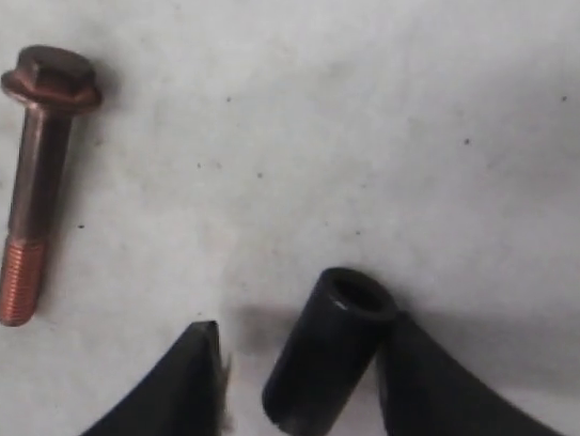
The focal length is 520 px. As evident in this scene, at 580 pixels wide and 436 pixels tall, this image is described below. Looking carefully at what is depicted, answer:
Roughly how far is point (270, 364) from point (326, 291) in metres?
0.032

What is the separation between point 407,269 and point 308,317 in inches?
0.89

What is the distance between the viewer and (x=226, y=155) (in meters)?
0.111

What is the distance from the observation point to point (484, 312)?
10.7 cm

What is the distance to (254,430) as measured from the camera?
5.26 inches

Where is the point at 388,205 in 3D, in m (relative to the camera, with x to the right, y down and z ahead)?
(0.019, -0.002, 0.104)

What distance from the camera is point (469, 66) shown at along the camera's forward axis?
93 millimetres

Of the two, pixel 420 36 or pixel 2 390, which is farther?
pixel 2 390

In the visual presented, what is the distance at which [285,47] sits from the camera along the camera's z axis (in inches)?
3.98

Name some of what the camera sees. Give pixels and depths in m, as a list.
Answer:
- bolt (42, 184): 0.118 m

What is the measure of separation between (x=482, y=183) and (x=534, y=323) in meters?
0.031

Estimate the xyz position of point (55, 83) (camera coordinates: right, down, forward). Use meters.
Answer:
(-0.047, -0.027, 0.106)

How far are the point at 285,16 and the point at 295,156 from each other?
0.027 m

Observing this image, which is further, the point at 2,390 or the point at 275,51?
the point at 2,390

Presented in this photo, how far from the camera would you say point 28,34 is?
115mm

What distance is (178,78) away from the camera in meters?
0.109

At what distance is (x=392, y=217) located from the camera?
0.104 meters
